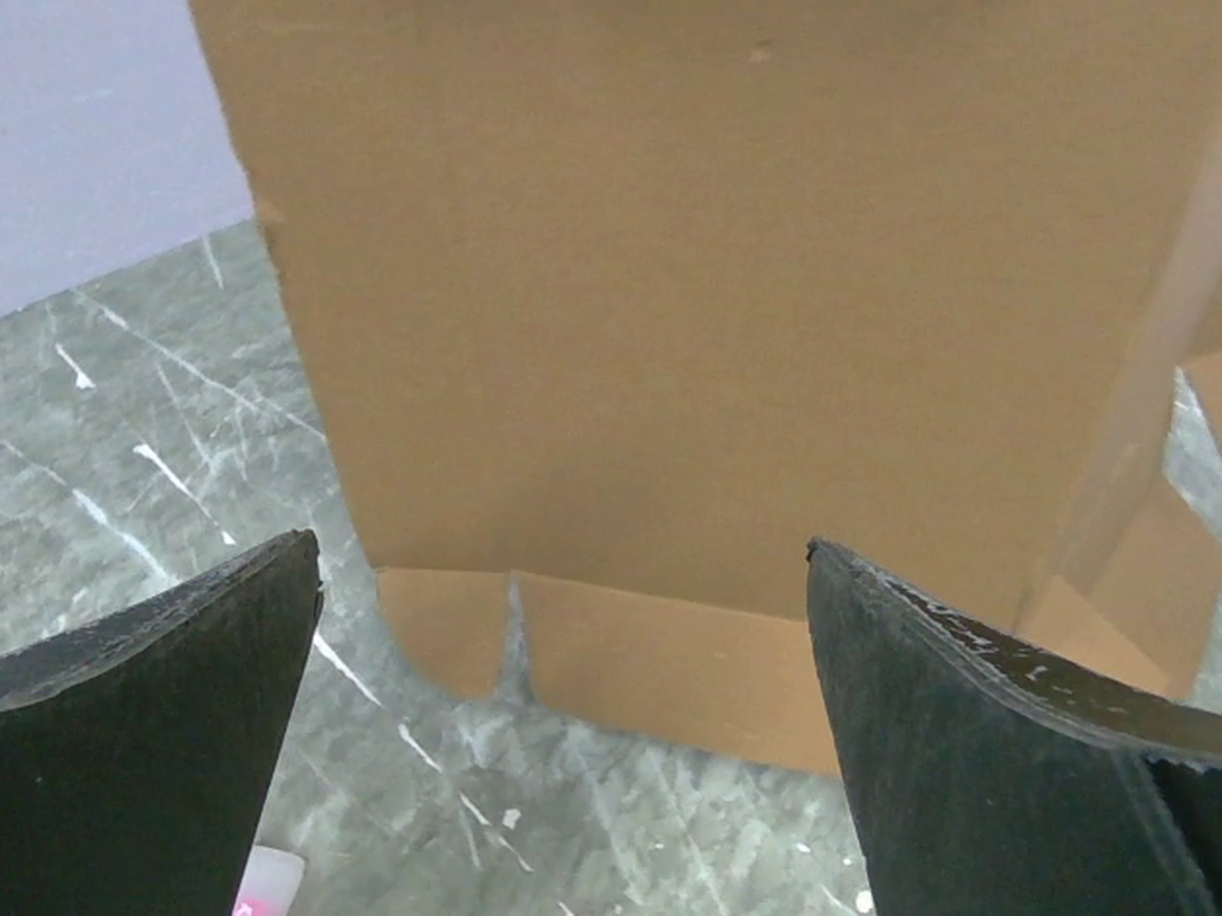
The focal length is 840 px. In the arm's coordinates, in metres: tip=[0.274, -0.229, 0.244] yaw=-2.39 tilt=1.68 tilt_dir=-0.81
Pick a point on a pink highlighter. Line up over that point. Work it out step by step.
Pink highlighter: at (271, 876)
Spot straight below the gripper: below the image
Gap right in the image ≈ -0.100 m
Gap up in the image ≈ 0.015 m
Image right, in the arm's axes = (cos(yaw), sin(yaw)) = (cos(-2.39), sin(-2.39)) = (-0.731, -0.683)
Image up, in the arm's axes = (-sin(yaw), cos(yaw)) = (0.683, -0.731)
Move = gap right · image right + gap up · image up = -0.100 · (-0.731, -0.683) + 0.015 · (0.683, -0.731) = (0.083, 0.057) m
New position = tip + move = (0.274, -0.229) + (0.083, 0.057) = (0.357, -0.172) m
Length of the move = √(0.083² + 0.057²) = 0.101 m
Already lined up (within 0.02 m)? 0.101 ≥ 0.02, so no
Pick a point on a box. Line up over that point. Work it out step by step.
Box: at (764, 262)
Spot straight below the gripper: below the image
Gap right in the image ≈ 0.047 m
Gap up in the image ≈ 0.090 m
Image right, in the arm's axes = (cos(yaw), sin(yaw)) = (cos(-2.39), sin(-2.39)) = (-0.731, -0.683)
Image up, in the arm's axes = (-sin(yaw), cos(yaw)) = (0.683, -0.731)
Move = gap right · image right + gap up · image up = 0.047 · (-0.731, -0.683) + 0.090 · (0.683, -0.731) = (0.027, -0.098) m
New position = tip + move = (0.274, -0.229) + (0.027, -0.098) = (0.301, -0.327) m
Length of the move = √(0.027² + (-0.098)²) = 0.102 m
Already lined up (within 0.02 m)? 0.102 ≥ 0.02, so no
